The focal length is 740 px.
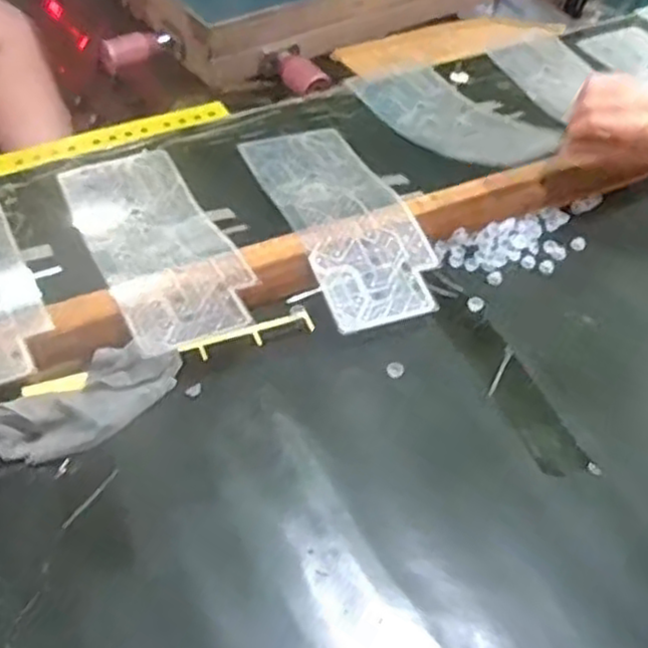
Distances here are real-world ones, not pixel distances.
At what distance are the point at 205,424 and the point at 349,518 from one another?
135mm

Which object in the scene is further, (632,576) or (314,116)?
(314,116)

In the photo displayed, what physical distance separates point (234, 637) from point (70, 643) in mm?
106

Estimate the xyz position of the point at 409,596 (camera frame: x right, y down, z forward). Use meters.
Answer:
(0.060, 0.192, 0.521)

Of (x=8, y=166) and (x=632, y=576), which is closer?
(x=632, y=576)

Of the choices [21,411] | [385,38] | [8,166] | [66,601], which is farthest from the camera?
[385,38]

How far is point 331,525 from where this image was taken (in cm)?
54.5

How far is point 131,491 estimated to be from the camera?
54.6 centimetres

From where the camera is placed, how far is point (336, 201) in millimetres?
726

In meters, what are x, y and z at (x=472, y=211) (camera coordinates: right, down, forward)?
(0.146, -0.111, 0.733)

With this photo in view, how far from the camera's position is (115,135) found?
0.827m

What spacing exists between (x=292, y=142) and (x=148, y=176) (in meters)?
0.165

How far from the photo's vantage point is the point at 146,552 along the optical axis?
52.1 cm

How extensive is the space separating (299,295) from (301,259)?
33 millimetres

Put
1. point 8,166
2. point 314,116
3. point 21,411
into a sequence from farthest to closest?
point 314,116 → point 8,166 → point 21,411

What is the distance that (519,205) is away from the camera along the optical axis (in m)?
0.754

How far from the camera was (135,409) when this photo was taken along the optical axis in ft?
1.896

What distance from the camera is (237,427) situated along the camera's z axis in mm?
588

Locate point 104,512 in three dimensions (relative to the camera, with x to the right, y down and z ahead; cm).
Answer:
(-15.9, 13.7, 53.4)

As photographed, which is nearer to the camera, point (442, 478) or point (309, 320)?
point (442, 478)

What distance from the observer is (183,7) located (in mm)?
958

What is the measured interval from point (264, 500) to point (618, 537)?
264mm

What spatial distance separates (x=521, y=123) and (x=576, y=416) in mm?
376
